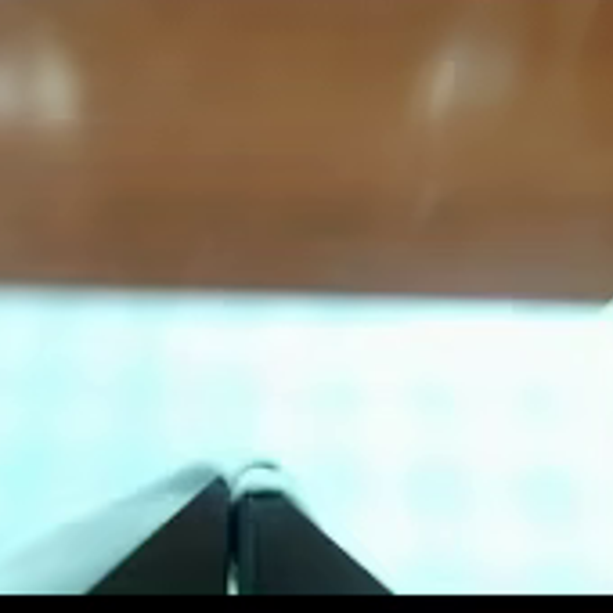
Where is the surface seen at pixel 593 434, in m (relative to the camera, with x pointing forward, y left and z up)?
(0.636, -0.212, -0.096)

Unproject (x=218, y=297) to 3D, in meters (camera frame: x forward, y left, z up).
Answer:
(0.695, 0.075, 0.008)

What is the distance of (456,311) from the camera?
2.260ft

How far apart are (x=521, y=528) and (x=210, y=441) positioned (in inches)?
9.15

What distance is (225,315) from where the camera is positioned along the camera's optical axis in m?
0.685

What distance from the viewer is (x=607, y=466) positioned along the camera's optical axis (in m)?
0.623

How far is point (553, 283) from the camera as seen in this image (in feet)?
2.300

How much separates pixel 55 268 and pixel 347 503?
321 millimetres

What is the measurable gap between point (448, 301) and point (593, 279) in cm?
11.9

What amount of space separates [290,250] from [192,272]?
8.6cm

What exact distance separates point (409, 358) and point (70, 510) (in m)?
0.288

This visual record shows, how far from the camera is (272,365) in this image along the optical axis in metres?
0.662

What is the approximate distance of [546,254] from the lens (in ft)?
2.354

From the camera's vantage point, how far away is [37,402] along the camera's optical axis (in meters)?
0.640

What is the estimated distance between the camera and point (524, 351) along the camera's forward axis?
2.206 feet

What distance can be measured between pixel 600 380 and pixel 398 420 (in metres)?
0.159

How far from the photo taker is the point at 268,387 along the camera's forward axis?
25.70 inches

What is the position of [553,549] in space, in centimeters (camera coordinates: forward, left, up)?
(59.1, -17.1, -17.0)
